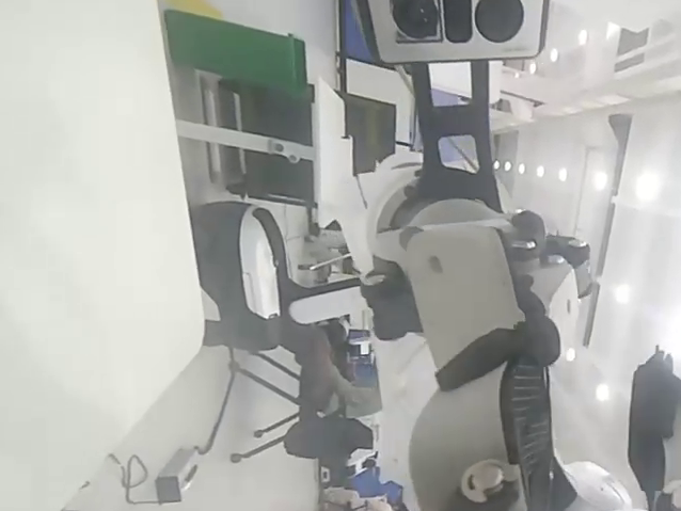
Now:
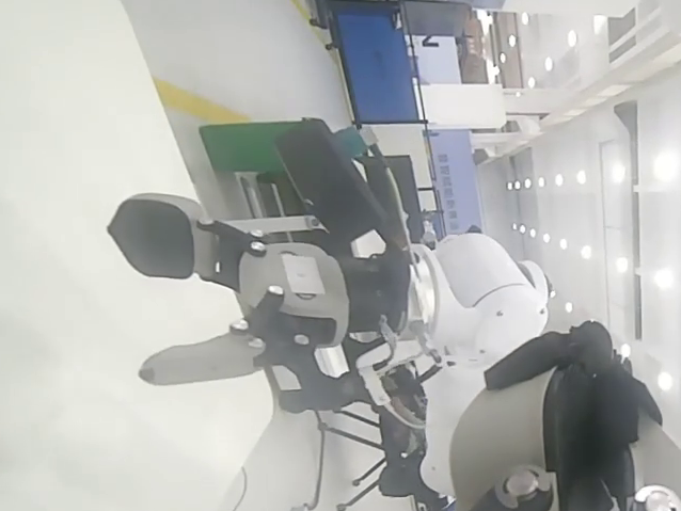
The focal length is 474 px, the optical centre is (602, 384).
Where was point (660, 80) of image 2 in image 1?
[658, 102]
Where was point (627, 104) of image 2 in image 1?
[622, 116]
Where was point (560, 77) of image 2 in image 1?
[563, 71]
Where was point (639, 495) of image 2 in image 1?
moved
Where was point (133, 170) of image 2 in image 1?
[113, 41]
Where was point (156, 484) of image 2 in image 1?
[66, 405]
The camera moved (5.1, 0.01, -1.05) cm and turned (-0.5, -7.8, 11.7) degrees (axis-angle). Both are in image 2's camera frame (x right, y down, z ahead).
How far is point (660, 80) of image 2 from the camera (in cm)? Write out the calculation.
Same point in image 1: (658, 102)
Lens distortion: small
Corrected for the turn = (658, 102) rotated by (0.5, 7.8, -11.7) degrees = (664, 79)
Shift in x = 664 - 660 = 4 px, too small to triangulate
Estimated depth ≈ 460.6 cm
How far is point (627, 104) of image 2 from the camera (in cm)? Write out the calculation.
Same point in image 1: (622, 116)
Lens distortion: small
Corrected for the turn = (622, 116) rotated by (0.5, 7.8, -11.7) degrees = (631, 104)
Shift in x = 631 - 627 = 4 px, too small to triangulate
Estimated depth ≈ 526.3 cm
